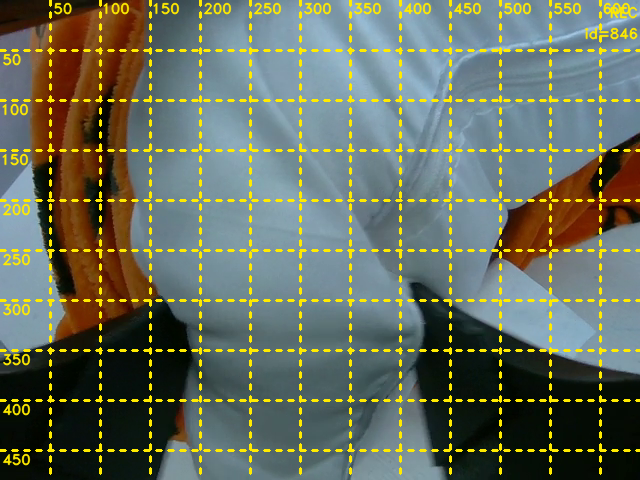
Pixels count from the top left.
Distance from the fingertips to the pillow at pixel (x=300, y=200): 59 mm.
